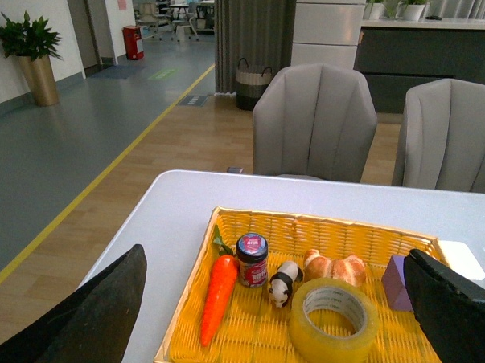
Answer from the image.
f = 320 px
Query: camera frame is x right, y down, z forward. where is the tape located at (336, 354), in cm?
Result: (11.2, 19.4, 37.7)
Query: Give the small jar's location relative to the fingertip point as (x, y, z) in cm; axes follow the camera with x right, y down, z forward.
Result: (0.7, 5.9, 36.6)
